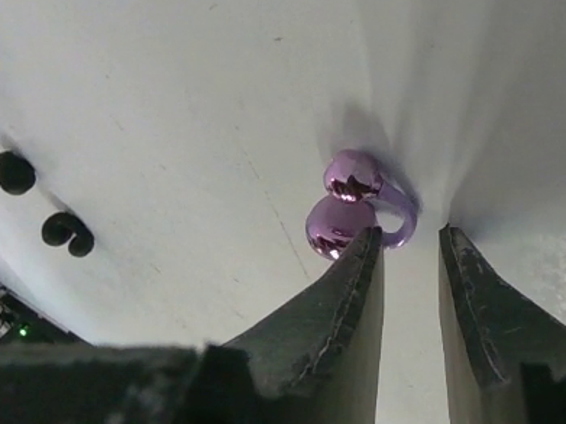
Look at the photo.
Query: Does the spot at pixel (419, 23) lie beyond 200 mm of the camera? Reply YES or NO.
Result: NO
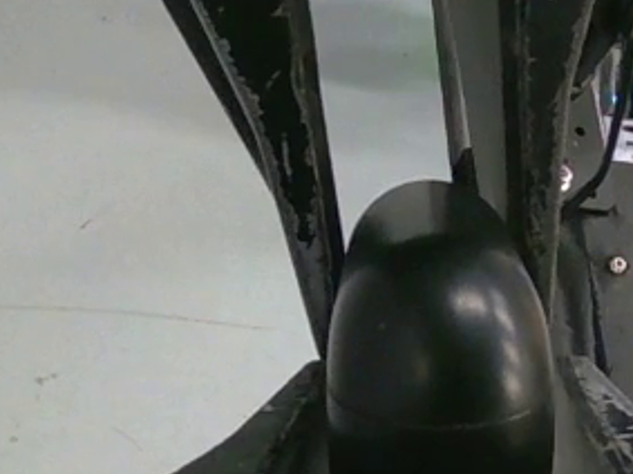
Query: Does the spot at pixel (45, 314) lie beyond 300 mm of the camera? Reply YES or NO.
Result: YES
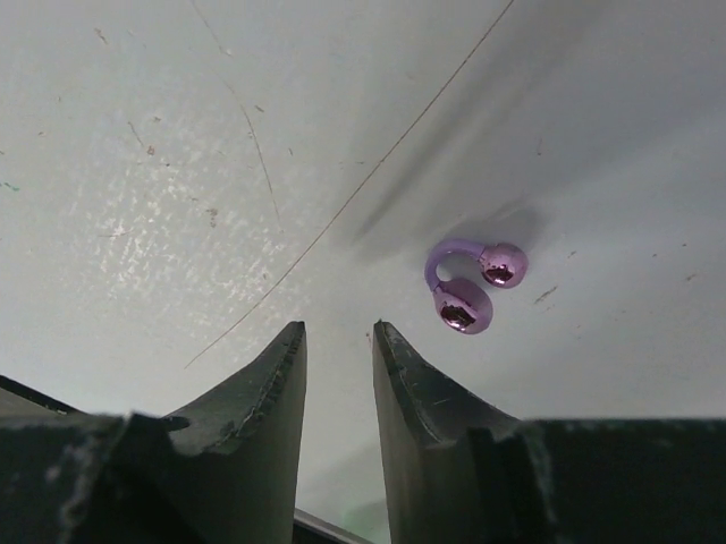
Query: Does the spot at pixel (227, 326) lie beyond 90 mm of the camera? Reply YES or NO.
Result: YES
